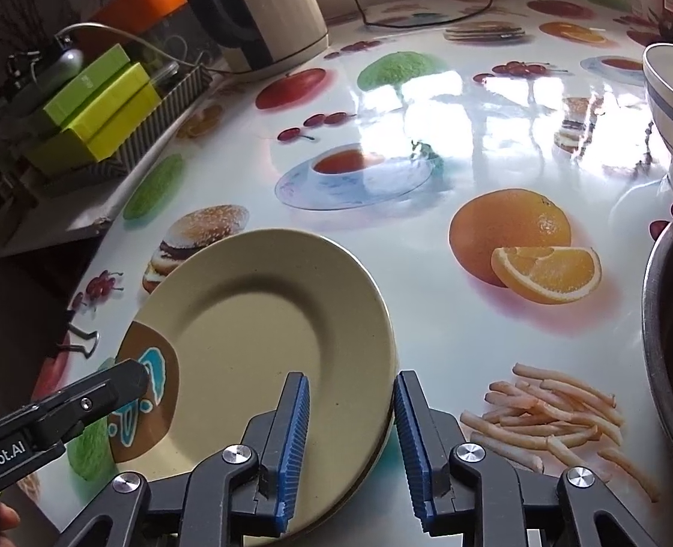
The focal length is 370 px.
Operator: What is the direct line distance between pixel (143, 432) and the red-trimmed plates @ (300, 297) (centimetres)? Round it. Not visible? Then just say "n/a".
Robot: n/a
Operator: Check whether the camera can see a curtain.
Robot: no
Operator: What depth would a depth sensor at the camera report for the plates @ (257, 323) (centimetres)? Round it. Not visible? Then just say "n/a".
Robot: 16cm
